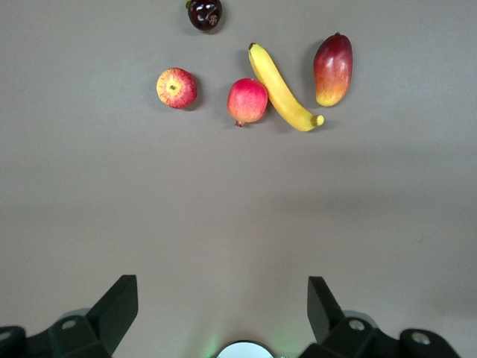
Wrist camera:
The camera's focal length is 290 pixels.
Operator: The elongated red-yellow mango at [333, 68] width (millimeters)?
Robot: about 65 mm
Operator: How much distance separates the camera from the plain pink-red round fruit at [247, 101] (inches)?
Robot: about 19.8 in
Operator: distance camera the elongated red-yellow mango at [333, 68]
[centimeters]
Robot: about 49.7 cm
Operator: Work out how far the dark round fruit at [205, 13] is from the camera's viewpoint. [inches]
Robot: about 19.5 in
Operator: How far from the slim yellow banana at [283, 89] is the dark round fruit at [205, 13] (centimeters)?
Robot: about 18.8 cm
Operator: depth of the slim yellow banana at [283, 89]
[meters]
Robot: about 0.528 m
